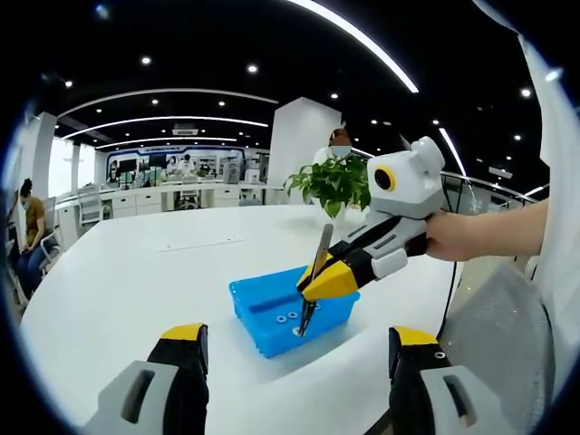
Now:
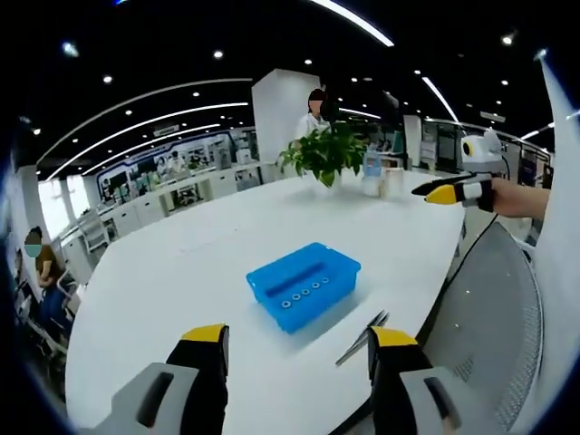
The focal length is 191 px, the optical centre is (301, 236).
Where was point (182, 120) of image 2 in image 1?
[202, 126]
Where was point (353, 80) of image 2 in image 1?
[373, 122]
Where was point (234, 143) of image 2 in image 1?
[245, 162]
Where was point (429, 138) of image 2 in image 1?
hidden
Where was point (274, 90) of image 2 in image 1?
[296, 117]
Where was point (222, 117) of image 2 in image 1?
[240, 133]
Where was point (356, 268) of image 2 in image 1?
[354, 298]
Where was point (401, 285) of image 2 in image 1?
[399, 324]
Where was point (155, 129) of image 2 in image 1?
[175, 127]
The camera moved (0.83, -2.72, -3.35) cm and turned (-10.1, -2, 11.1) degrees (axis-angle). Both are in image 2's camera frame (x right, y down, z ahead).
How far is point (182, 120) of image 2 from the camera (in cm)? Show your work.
In image 1: (202, 126)
Lens distortion: too large to triangulate
Depth by eye ≈ 358.8 cm
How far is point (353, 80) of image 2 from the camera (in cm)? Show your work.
In image 1: (373, 122)
Lens distortion: too large to triangulate
Depth by eye ≈ 290.6 cm
